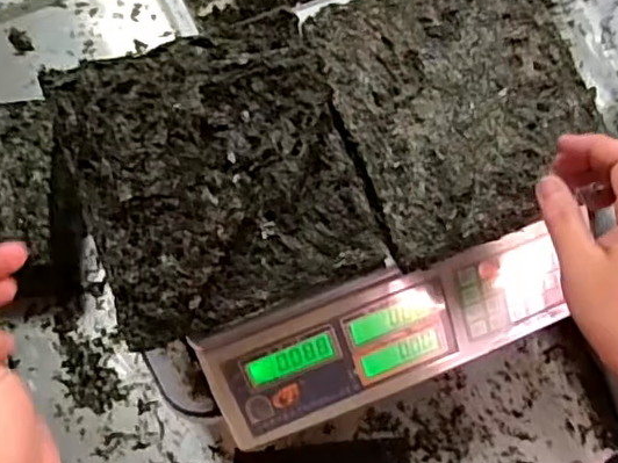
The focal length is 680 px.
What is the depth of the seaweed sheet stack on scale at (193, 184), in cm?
45.5
